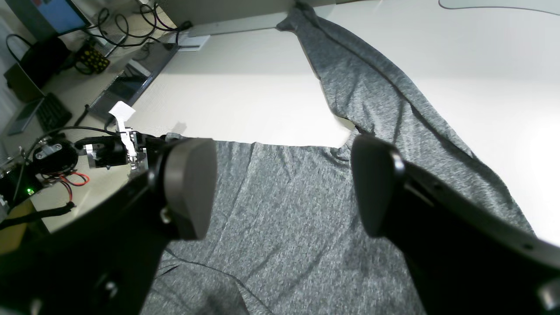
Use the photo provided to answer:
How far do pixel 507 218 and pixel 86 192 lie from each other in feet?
2.21

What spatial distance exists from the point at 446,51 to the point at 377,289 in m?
0.39

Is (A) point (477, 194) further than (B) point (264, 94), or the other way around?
(B) point (264, 94)

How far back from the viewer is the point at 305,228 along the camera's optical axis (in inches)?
12.61

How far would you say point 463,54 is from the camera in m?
0.39

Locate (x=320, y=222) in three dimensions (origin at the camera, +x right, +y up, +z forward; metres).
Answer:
(0.050, -0.087, 0.319)

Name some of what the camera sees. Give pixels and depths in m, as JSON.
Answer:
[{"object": "shirt", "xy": [284, 253], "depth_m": 0.313}, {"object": "sleeve", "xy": [372, 100], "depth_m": 0.396}]

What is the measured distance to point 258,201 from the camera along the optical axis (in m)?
0.36

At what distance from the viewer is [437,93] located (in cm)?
36.6

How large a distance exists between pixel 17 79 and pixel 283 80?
980 millimetres

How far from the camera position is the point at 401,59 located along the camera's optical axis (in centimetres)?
41.6

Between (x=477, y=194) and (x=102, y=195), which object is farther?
(x=102, y=195)

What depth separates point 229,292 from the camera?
0.31 meters

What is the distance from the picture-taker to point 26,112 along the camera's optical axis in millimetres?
771

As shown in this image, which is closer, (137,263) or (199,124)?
(137,263)

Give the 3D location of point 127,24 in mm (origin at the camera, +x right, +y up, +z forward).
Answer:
(-556, 478, 851)

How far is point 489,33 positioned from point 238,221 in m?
0.51

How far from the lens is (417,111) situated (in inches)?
14.30
